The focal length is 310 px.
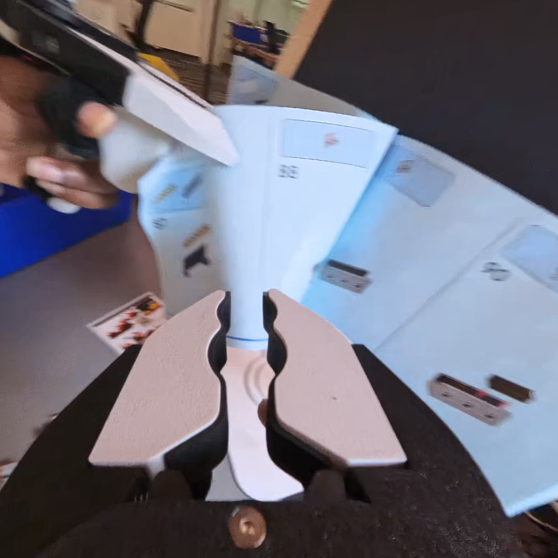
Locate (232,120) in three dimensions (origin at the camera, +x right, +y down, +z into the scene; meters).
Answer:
(-0.024, -0.078, 0.162)

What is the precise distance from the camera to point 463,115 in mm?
190

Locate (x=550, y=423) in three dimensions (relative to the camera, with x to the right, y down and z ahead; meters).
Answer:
(0.119, 0.065, 0.141)

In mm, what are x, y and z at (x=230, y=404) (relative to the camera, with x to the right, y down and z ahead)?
(-55, 143, 327)

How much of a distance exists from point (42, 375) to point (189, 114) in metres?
0.303

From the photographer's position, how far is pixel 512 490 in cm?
14.7

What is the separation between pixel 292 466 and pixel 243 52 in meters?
4.166

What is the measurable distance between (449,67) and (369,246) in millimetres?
109

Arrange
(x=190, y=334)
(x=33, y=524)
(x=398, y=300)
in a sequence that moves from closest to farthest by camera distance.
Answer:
(x=33, y=524), (x=190, y=334), (x=398, y=300)

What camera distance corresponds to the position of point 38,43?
0.135m

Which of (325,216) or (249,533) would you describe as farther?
(325,216)

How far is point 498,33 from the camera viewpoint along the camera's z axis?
187 mm

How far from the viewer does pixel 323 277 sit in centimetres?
20.4

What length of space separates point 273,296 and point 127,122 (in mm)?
118

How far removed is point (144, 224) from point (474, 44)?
20.7 centimetres

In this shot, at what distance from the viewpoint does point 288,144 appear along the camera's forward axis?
0.551 feet

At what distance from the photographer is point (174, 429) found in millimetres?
64

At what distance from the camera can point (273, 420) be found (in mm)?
69

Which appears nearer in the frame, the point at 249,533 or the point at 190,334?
the point at 249,533

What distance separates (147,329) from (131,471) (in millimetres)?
350

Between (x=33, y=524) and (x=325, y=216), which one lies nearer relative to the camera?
(x=33, y=524)

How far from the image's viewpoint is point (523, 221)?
0.151 meters

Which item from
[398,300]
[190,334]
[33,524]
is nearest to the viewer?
[33,524]
